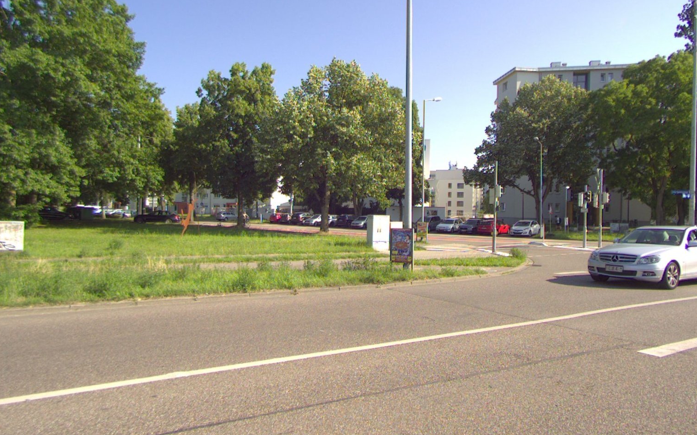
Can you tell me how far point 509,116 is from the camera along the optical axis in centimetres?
5166

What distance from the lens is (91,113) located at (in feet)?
107

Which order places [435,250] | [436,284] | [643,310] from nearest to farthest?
1. [643,310]
2. [436,284]
3. [435,250]

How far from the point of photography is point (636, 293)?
9.23 metres

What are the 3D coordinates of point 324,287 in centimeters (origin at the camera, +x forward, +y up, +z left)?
(969, -142, 54)

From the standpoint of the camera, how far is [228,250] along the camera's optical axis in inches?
702

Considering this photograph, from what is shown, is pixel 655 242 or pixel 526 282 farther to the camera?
pixel 655 242

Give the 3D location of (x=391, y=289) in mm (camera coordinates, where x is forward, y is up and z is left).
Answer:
(9488, -1436, -887)

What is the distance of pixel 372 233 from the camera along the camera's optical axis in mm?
22023

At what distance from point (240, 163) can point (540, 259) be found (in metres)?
25.7

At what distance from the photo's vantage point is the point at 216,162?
35.3m

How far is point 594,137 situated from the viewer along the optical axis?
49559 mm

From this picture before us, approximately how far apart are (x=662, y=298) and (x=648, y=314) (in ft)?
6.19

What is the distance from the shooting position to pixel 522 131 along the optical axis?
55.7 meters

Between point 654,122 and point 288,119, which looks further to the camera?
point 654,122

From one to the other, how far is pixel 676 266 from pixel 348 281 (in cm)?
775

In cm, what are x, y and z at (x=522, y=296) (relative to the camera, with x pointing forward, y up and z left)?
(881, -144, -329)

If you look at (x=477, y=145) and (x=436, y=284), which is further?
(x=477, y=145)

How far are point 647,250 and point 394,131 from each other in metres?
22.4

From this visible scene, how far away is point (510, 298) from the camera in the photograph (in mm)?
8503

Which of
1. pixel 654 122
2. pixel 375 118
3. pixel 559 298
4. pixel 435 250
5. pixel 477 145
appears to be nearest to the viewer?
pixel 559 298

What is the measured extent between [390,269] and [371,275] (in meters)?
1.14

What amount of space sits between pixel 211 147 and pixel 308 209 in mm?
42169
